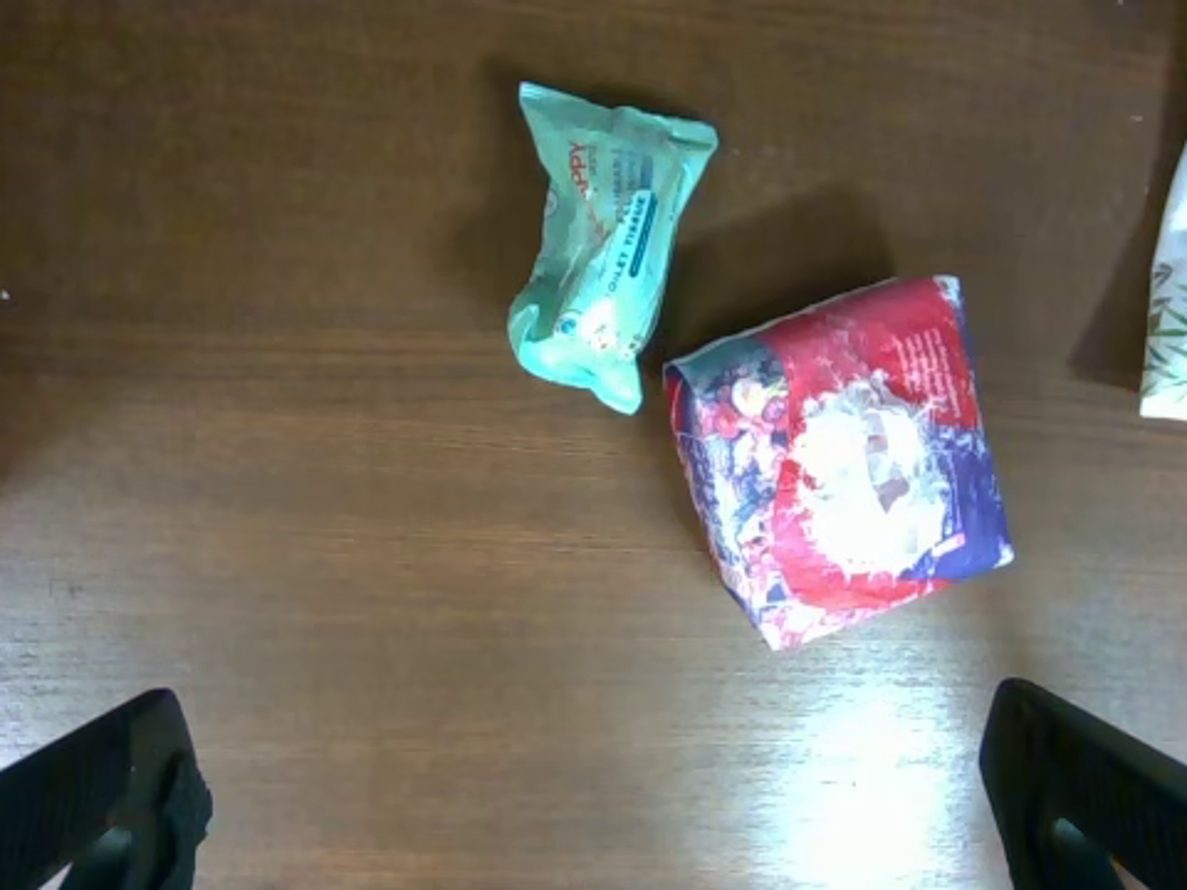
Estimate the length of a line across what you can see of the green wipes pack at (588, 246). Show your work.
Actual span ≈ 11.2 cm
Endpoints: (558, 381), (620, 109)
Span in pixels = √((620 − 558)² + (381 − 109)²) = 279 px
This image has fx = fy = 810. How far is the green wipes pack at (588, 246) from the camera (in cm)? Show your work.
Distance from the camera = focal length × actual span ÷ span in pixels = 810 × 11.2 ÷ 279 = 32.5 cm
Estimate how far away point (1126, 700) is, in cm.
43.6
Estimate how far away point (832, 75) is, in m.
0.36
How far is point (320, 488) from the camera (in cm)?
35.9
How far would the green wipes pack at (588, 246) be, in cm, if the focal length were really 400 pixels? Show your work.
Distance from the camera = focal length × actual span ÷ span in pixels = 400 × 11.2 ÷ 279 = 16.1 cm
